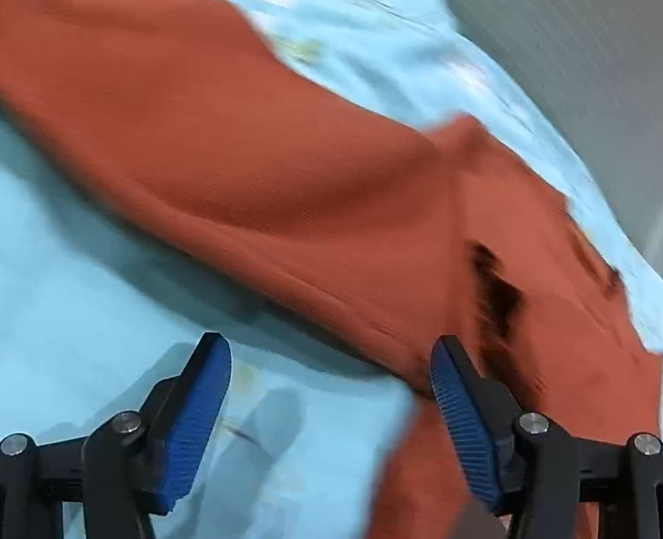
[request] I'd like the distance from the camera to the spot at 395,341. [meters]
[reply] I'd say 0.170 meters.
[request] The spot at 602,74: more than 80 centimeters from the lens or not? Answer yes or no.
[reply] no
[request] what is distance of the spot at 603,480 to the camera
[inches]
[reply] Roughly 2.6 inches from the viewpoint.
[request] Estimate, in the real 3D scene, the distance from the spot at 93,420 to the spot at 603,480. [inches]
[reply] I get 5.5 inches.
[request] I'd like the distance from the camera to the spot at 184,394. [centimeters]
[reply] It's roughly 8.9 centimeters from the lens.
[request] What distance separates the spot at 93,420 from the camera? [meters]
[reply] About 0.109 meters from the camera.
